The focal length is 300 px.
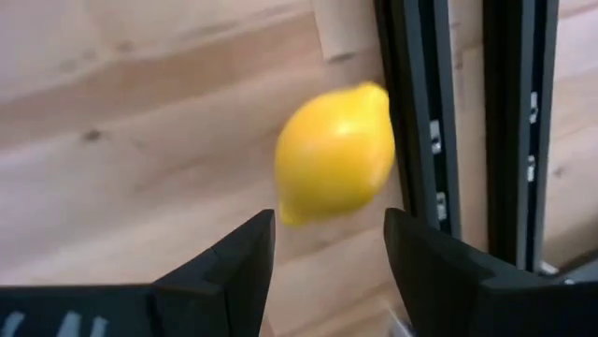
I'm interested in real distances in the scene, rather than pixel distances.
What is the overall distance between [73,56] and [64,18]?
0.039 ft

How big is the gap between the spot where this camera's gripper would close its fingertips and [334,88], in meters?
0.060

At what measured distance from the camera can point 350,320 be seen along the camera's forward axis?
181 mm

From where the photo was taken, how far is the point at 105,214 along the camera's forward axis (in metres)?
0.124

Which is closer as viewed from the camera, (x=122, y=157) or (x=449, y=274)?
(x=449, y=274)

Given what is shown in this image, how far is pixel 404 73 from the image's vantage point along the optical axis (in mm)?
127

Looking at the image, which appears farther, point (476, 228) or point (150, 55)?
point (476, 228)

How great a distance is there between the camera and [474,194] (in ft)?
0.585

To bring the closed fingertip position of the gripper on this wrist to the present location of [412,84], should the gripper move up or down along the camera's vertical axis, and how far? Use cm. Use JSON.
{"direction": "up", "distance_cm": 5.4}

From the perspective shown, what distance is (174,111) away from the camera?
0.119 meters

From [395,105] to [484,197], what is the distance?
9.0 cm

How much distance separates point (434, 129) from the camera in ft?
0.447

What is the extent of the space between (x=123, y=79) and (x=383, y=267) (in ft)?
0.516

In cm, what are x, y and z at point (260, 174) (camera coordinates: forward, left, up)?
(13.7, 2.0, -0.2)

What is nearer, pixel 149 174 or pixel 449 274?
pixel 449 274

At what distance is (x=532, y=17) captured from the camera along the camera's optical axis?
13.1cm

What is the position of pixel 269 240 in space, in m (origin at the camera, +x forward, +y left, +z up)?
(0.095, 0.011, -0.022)

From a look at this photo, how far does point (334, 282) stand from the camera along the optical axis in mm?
168

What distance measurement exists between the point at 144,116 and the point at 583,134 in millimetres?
247

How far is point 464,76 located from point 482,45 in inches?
0.65

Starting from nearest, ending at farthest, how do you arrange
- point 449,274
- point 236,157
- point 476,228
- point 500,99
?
1. point 449,274
2. point 236,157
3. point 500,99
4. point 476,228

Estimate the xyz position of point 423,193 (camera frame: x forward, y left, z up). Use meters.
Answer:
(0.146, -0.057, -0.011)

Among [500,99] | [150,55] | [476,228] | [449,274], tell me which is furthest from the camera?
[476,228]

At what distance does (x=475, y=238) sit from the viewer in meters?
0.190

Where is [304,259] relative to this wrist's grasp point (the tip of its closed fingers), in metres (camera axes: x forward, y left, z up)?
(0.049, 0.011, -0.028)

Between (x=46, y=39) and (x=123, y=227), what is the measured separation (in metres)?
0.073

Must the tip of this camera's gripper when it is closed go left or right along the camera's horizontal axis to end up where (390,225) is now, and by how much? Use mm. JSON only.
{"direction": "right", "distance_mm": 18}
